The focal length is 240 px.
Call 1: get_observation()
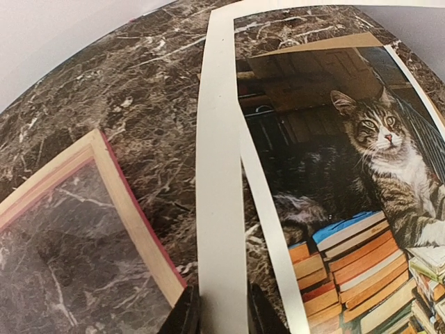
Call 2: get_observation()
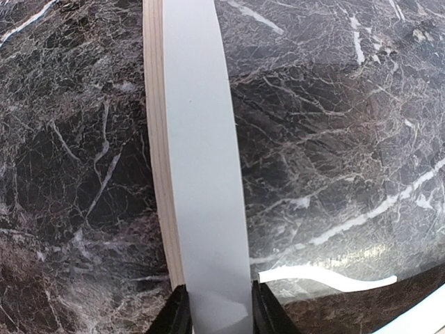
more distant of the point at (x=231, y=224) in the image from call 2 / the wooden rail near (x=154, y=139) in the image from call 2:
the wooden rail near (x=154, y=139) in the image from call 2
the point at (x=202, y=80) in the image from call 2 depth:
89 millimeters
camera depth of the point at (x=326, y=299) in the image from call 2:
123 millimeters
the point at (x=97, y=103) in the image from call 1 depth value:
269 millimeters
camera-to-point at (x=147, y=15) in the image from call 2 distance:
127 millimeters
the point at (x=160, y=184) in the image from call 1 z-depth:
225 millimeters
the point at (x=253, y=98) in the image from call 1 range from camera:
249 millimeters
